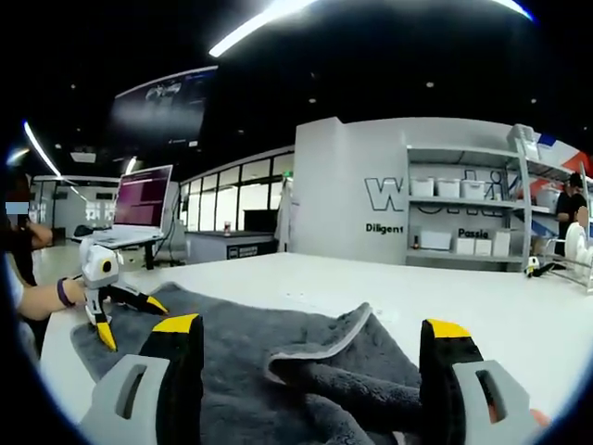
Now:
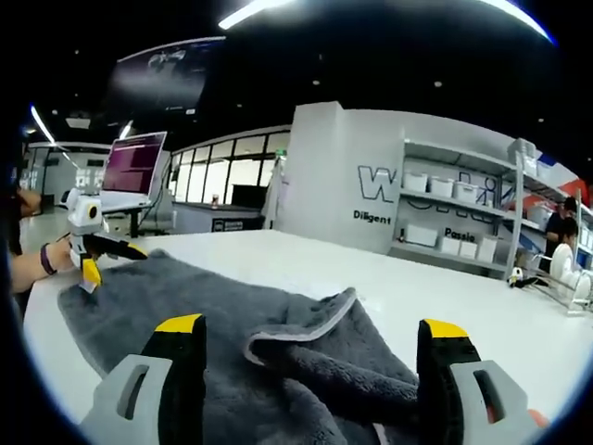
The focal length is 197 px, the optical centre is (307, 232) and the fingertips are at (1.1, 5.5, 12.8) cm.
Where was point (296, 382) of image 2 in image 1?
[317, 396]
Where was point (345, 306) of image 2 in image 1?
[360, 321]
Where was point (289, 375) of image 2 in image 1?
[310, 390]
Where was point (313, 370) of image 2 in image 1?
[331, 385]
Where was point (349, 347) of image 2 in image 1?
[368, 360]
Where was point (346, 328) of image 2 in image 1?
[363, 342]
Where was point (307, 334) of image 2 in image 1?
[324, 351]
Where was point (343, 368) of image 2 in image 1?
[360, 381]
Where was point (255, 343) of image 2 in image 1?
[274, 363]
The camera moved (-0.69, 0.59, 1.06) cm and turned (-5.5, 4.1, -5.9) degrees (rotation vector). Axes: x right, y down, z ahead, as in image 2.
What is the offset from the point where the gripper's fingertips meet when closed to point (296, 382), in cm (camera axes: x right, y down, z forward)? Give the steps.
Same point in image 1: (317, 396)
Lens distortion: too large to triangulate
Depth by eye ≈ 13.9 cm
Right of the camera ≈ -1.1 cm
Down from the camera ≈ 13.5 cm
Offset = (right, down, depth) − fingertips = (-1.1, 13.5, 13.9) − (1.1, 5.5, 12.8) = (-2.2, 8.0, 1.1) cm
Is that point where the fingertips would close? no
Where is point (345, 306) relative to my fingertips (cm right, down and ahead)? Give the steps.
Same point in image 1: (360, 321)
Lens distortion: too large to triangulate
Depth by eye ≈ 22.5 cm
Right of the camera ≈ 4.5 cm
Down from the camera ≈ 9.0 cm
Offset = (right, down, depth) − fingertips = (4.5, 9.0, 22.5) − (1.1, 5.5, 12.8) = (3.4, 3.5, 9.7) cm
Is that point where the fingertips would close? no
